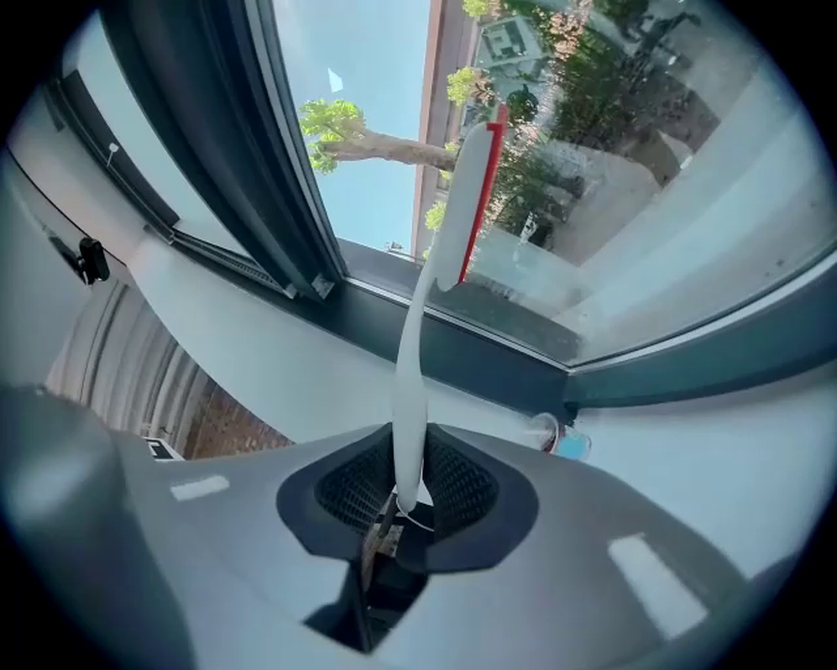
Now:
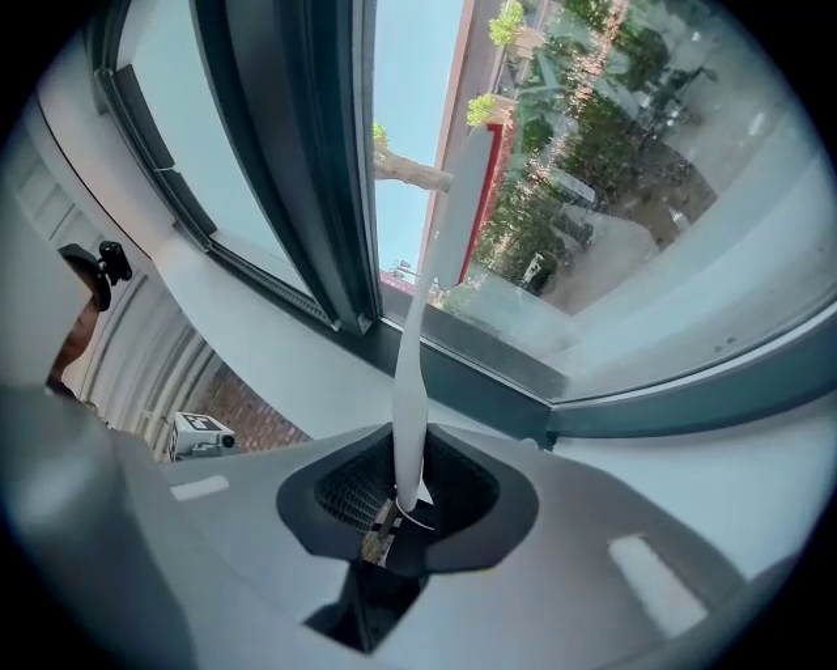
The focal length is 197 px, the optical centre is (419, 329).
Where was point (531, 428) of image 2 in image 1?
[546, 400]
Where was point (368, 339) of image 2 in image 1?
[333, 305]
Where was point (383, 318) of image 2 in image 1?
[350, 278]
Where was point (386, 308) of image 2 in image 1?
[352, 267]
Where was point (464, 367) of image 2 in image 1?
[454, 327]
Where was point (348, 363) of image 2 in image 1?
[311, 337]
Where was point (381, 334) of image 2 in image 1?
[348, 297]
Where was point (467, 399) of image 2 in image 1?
[461, 369]
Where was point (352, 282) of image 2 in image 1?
[285, 219]
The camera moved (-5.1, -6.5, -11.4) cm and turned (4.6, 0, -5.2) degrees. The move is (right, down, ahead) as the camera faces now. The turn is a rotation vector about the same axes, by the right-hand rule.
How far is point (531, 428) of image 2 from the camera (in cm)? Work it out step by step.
Same point in image 1: (546, 400)
Lens distortion: too large to triangulate
Estimated depth ~ 46.8 cm
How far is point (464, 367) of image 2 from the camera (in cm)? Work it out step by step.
Same point in image 1: (454, 327)
Lens distortion: small
Corrected for the turn = (454, 327) rotated by (-4.6, 0, 5.2) degrees = (453, 346)
Disparity in y = 346 - 367 = -21 px
Pixels from centre = 346 - 329 = 17 px
Depth = (focal length * move down - pixels from centre * move ahead) / disparity = (197 * (-6.5) - 17 * (-11.4)) / (-21) = (-1280.5 - (-193.8)) / (-21) = -1086.7 / (-21) = 51.7 cm
